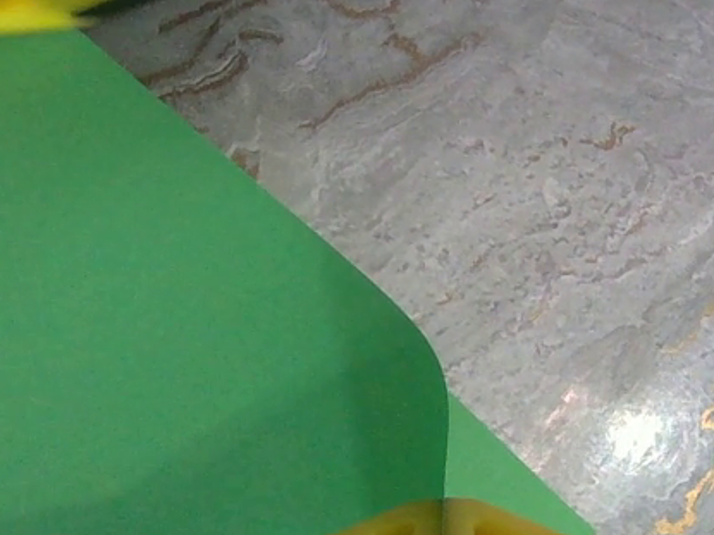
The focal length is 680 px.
How far from the camera would you say the lifted paper at [95, 355] is? -> Around 11.6 cm.
is the camera less than 7 cm away from the surface at [615, 522] -> no
How much farther away does the surface at [542, 295] sit than the surface at [102, 205]? -> The surface at [542, 295] is 2.1 cm farther back.
Is the surface at [656, 147] at a shallower depth than the surface at [174, 413]? -> no
Need depth of the surface at [525, 393] from the camera. -> The depth is 13.7 cm.
Camera distance of the surface at [661, 196]? -> 15.6 cm, roughly.
Estimate the distance that separates the surface at [661, 196] and the surface at [525, 393]. -> About 6.1 cm apart.
